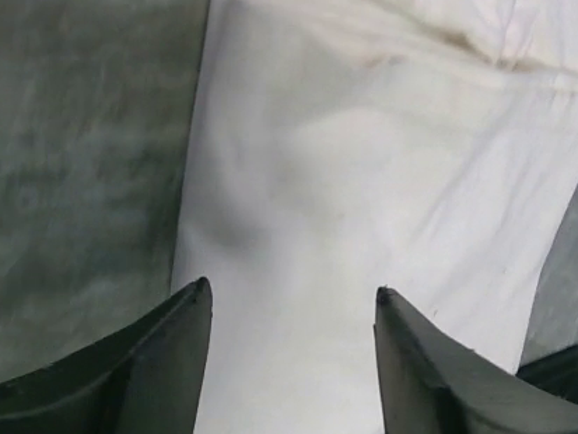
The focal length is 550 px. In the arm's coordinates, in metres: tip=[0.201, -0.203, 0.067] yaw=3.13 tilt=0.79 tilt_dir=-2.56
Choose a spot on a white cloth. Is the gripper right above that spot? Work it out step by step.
White cloth: pixel (364, 157)
Spot straight below the gripper: (192, 223)
Error right in the picture ≈ 0.068 m
Error up in the picture ≈ 0.013 m
Picture right, in the arm's axes = (cos(yaw), sin(yaw)) = (cos(3.13), sin(3.13)) = (-1.000, 0.012)
Picture up, in the arm's axes = (-sin(yaw), cos(yaw)) = (-0.012, -1.000)
Move = error right × picture right + error up × picture up = 0.068 × (-1.000, 0.012) + 0.013 × (-0.012, -1.000) = (-0.068, -0.012) m
Goal = tip + move = (0.201, -0.203) + (-0.068, -0.012) = (0.133, -0.215) m
Length of the move = √((-0.068)² + (-0.012)²) = 0.069 m
Lined up (within 0.02 m)? 0.069 ≥ 0.02, so no
